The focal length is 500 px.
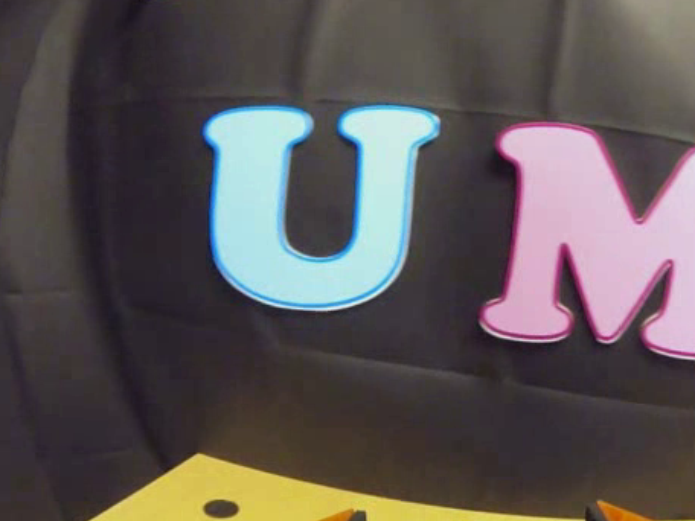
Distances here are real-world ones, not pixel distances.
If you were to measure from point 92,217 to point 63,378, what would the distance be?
0.345 metres

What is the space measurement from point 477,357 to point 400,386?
0.406ft

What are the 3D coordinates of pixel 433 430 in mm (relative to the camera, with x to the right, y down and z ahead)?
(115, 275, 649)

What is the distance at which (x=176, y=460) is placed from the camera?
0.862m

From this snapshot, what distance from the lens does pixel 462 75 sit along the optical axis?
1.962 feet

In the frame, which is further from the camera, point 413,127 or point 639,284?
point 413,127

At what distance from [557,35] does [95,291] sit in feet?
2.984

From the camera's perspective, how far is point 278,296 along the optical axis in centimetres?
70.0

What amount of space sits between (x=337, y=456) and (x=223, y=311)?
31.3cm

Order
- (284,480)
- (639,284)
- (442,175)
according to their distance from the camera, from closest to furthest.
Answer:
(639,284)
(442,175)
(284,480)

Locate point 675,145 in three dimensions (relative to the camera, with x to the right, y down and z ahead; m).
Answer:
(0.394, -0.177, 0.491)

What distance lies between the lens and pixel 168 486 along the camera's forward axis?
0.681 m

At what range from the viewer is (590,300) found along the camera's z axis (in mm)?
545

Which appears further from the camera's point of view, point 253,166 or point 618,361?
point 253,166

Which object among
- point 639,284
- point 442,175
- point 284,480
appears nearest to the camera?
point 639,284

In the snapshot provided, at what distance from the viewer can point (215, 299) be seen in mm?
755

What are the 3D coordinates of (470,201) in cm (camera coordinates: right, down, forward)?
(15.4, -8.7, 60.6)

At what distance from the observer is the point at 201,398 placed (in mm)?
801

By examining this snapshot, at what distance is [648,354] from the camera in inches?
20.47

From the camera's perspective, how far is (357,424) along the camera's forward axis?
0.696 meters

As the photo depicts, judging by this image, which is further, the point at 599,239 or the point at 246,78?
the point at 246,78

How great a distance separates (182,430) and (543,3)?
987 millimetres

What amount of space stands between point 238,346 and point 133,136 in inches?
18.09
